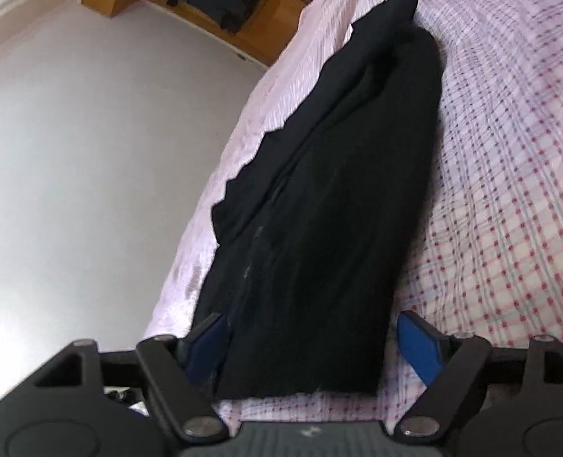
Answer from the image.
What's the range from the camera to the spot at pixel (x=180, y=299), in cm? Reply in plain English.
The camera is separated from the spot at pixel (x=180, y=299) by 69.2 cm.
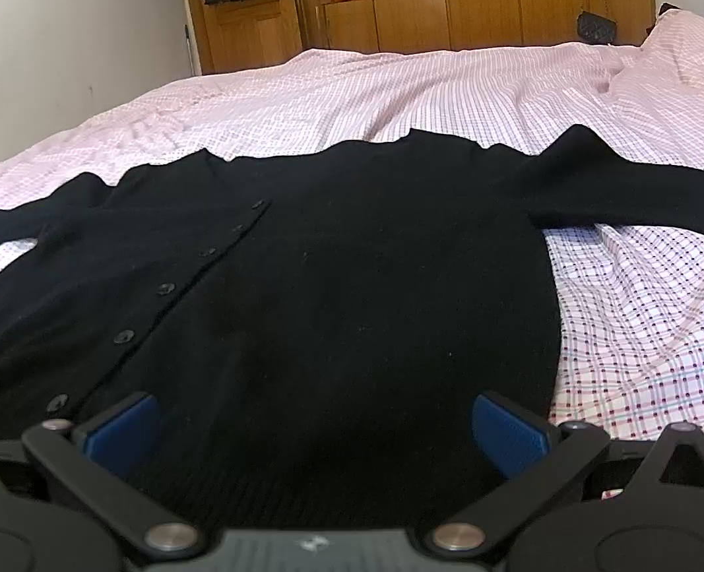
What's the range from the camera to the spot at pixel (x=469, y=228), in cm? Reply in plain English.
The camera is separated from the spot at pixel (x=469, y=228) by 34.6 cm.
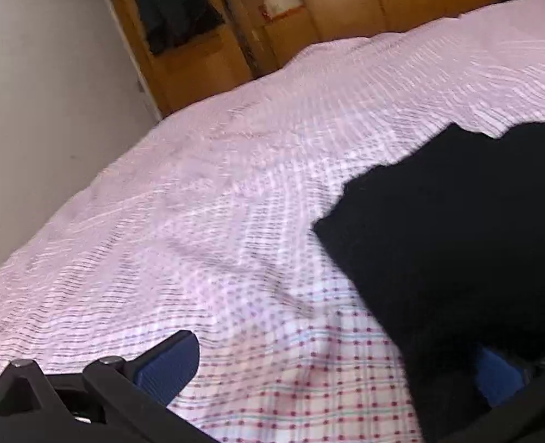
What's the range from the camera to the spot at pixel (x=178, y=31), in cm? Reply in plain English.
The camera is separated from the spot at pixel (x=178, y=31) by 266.9 cm.
